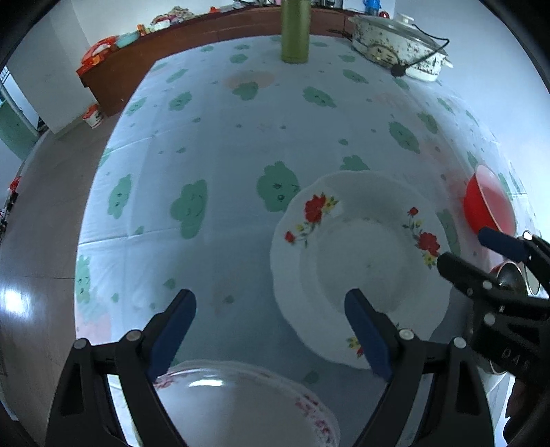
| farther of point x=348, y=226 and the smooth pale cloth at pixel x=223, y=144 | smooth pale cloth at pixel x=223, y=144 |
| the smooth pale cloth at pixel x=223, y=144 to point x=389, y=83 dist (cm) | 38.3 |
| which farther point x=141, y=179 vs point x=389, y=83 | point x=389, y=83 |
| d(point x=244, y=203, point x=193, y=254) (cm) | 7.2 |
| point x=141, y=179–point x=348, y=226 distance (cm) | 25.7 |
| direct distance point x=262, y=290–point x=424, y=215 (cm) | 17.7 |
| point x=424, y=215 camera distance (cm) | 17.1 |
